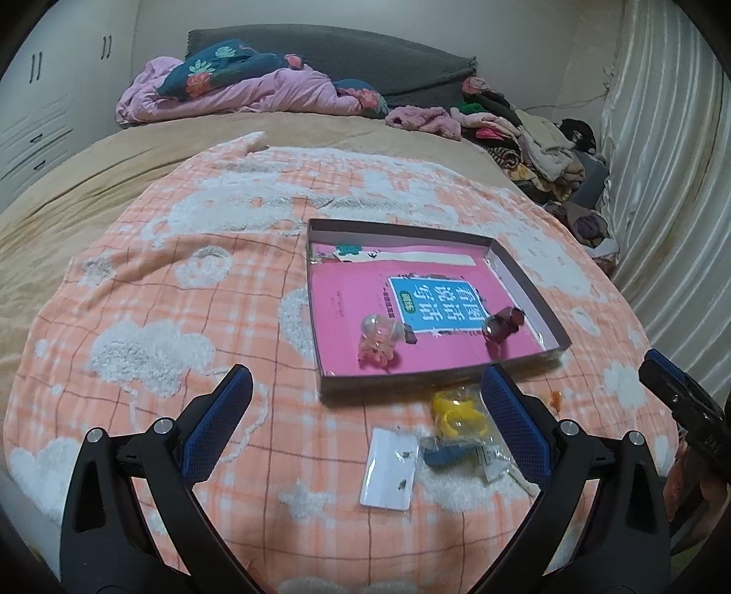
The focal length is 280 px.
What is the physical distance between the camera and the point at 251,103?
1.09 m

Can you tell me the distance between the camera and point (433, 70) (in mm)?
1501

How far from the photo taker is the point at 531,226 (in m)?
0.63

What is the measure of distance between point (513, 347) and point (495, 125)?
1.58m

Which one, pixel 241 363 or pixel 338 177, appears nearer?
pixel 241 363

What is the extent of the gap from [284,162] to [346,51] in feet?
5.20

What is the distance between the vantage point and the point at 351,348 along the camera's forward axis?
26.3cm

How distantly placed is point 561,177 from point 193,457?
203.4 centimetres

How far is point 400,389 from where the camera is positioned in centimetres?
22.9

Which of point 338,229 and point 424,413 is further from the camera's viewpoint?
point 338,229

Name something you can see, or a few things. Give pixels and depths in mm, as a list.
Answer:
- matt cardboard tray (522, 286): 370 mm

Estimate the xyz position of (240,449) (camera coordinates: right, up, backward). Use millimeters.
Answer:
(-94, -119, -173)

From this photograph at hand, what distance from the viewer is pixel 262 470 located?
0.548ft

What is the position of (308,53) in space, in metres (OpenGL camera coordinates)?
(-0.387, 1.620, -1.382)

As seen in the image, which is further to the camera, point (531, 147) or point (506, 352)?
point (531, 147)

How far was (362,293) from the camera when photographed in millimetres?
320

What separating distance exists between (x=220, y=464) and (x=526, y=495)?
0.27m

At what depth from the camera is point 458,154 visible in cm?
105.8
